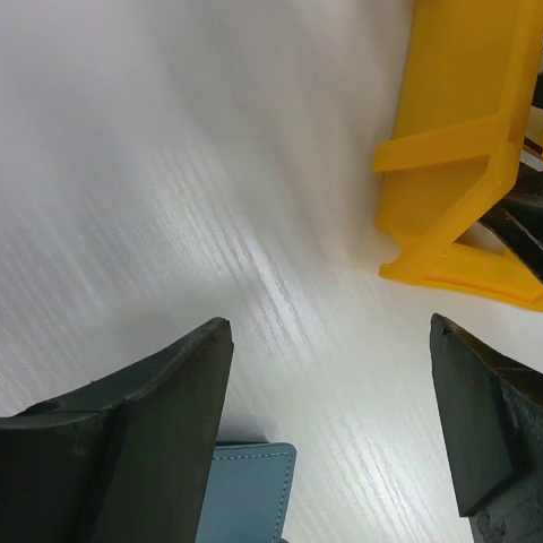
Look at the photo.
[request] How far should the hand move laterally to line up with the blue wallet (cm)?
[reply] 3.0 left
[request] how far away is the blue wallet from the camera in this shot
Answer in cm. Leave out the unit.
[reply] 17.3
